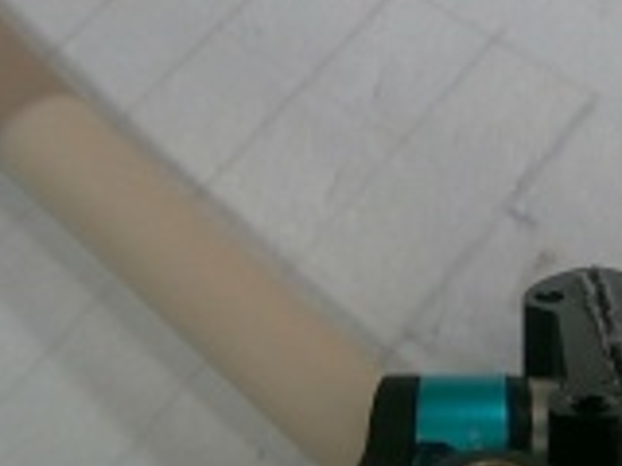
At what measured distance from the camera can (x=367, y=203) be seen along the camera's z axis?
0.128 meters

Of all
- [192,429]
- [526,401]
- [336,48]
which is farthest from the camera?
[336,48]

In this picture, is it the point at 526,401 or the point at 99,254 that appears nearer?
the point at 526,401

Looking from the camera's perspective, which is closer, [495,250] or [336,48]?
[495,250]

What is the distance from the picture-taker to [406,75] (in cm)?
13.7

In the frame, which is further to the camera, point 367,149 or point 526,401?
point 367,149

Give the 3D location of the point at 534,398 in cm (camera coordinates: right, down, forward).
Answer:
(2.0, 1.5, 7.5)

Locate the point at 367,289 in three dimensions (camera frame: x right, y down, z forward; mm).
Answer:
(8, 8, 121)

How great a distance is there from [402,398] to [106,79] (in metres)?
0.091

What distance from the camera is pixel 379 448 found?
0.075 m

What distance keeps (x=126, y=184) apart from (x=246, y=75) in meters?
0.026

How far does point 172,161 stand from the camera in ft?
0.455

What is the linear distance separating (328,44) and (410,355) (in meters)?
0.056

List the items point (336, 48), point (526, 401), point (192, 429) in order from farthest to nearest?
point (336, 48) > point (192, 429) > point (526, 401)

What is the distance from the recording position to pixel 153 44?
0.150 m

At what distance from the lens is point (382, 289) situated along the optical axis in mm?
121

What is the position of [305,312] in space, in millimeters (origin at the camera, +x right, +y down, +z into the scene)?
(0, 11, 121)

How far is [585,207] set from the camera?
0.390 feet

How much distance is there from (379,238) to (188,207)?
2.9cm

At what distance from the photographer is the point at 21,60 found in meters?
0.154

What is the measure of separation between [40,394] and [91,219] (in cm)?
2.6

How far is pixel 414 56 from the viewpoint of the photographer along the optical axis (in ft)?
0.454
